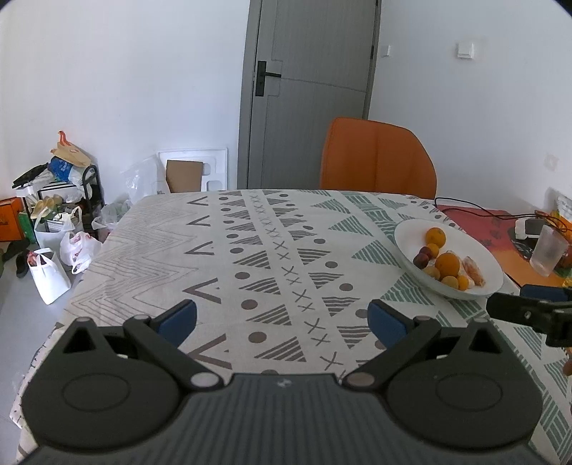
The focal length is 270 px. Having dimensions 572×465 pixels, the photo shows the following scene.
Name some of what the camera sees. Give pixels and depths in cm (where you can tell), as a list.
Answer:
- white bowl (404, 233): 40.4 cm
- plastic cup (548, 254)

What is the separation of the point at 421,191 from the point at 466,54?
71.6 cm

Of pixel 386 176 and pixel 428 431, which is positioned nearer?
pixel 428 431

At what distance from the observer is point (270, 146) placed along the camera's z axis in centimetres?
166.2

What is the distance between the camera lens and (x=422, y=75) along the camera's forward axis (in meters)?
1.077

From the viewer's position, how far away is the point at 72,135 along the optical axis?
1.266m

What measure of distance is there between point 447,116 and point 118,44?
6.219 ft

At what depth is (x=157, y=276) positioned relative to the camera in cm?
30.7

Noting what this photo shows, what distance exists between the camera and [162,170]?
1519 mm

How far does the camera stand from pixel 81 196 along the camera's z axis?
1.310 metres

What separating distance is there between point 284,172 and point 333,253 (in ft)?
4.818

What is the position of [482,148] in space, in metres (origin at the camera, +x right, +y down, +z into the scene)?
(0.818, -0.370, 0.820)

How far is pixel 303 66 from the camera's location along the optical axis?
4.663ft

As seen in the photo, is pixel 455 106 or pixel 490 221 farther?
pixel 455 106

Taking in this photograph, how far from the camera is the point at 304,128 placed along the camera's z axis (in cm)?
164.6

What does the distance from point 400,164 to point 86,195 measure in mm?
1720

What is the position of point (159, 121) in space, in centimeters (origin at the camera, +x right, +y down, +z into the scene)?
(-77.5, -73.7, 141.5)

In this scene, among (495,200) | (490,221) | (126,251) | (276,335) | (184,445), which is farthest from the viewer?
(495,200)
